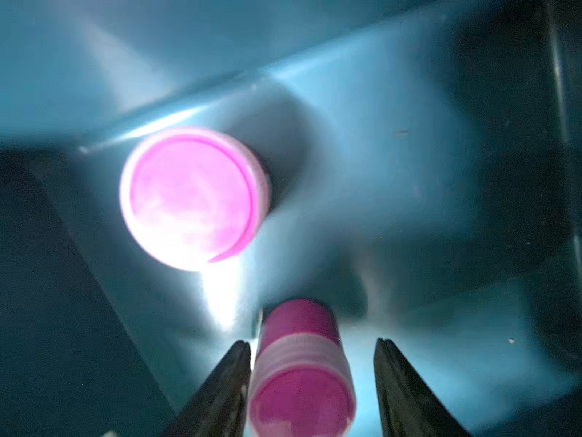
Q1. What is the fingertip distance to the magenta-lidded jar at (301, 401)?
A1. 17 millimetres.

